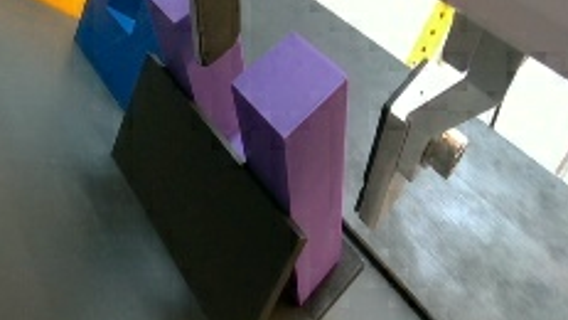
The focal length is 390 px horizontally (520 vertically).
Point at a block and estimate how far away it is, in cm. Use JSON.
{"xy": [291, 104], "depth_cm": 13.1}
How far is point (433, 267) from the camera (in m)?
0.35
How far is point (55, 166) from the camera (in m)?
0.18
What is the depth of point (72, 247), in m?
0.15
